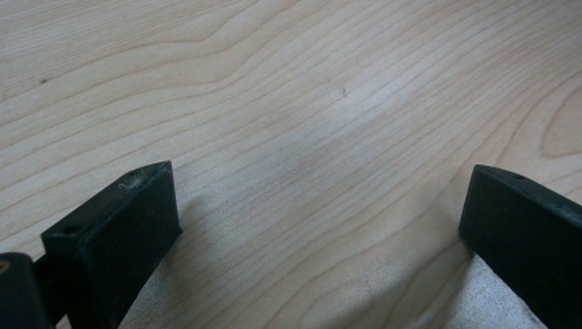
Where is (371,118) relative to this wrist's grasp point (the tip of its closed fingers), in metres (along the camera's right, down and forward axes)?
(0.021, -0.025, 0.001)

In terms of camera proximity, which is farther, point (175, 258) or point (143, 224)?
point (175, 258)

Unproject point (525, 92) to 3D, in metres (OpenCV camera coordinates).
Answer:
(0.095, -0.029, 0.120)

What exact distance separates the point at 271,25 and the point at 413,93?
0.230ft

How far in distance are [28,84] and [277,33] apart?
0.106 meters

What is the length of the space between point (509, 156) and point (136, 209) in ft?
0.401

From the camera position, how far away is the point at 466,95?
11.9 centimetres

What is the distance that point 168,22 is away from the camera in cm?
13.7

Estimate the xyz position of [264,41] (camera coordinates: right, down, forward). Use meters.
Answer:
(-0.012, -0.054, 0.131)

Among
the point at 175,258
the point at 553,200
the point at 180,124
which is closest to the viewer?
the point at 553,200

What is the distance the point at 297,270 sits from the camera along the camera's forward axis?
91 millimetres

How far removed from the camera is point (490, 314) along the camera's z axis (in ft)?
0.282

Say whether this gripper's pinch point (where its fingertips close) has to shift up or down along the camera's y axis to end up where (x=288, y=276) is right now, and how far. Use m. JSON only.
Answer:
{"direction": "down", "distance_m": 0.026}

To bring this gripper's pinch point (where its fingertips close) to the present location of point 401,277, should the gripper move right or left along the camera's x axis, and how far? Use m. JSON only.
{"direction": "right", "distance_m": 0.024}

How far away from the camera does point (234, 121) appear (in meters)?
0.114

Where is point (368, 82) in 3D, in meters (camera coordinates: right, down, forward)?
(0.032, -0.034, 0.122)

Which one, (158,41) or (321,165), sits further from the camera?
(158,41)

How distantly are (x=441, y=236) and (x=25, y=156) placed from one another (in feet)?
0.484

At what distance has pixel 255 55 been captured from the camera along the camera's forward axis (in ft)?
0.419

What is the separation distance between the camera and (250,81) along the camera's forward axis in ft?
0.399

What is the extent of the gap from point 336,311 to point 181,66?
0.362 feet

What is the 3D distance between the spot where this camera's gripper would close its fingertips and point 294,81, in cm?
4.3

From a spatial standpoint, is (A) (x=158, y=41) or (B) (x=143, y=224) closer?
(B) (x=143, y=224)

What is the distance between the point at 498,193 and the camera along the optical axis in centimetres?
7.3

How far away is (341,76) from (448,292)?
87mm

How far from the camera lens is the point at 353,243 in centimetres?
9.5

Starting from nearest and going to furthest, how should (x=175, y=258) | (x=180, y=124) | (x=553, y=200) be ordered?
(x=553, y=200) < (x=175, y=258) < (x=180, y=124)
